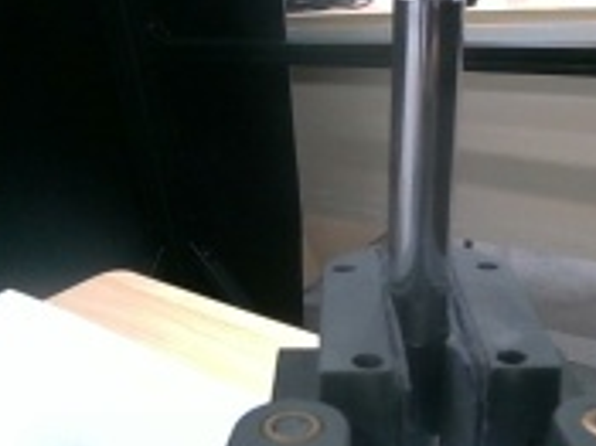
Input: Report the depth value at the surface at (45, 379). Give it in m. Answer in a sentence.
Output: The estimated depth of the surface at (45, 379) from the camera is 0.506 m.
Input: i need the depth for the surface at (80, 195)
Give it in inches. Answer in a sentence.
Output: The depth of the surface at (80, 195) is 64.1 in.
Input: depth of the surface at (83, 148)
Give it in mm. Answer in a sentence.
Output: The depth of the surface at (83, 148) is 1626 mm.
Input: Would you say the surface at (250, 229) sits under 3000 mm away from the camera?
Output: Yes.
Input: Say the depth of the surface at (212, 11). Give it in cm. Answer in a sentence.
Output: The surface at (212, 11) sits 142.5 cm from the camera.
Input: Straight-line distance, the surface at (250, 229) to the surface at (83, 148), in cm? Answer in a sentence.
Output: Going straight from the surface at (250, 229) to the surface at (83, 148) covers 40.9 cm.
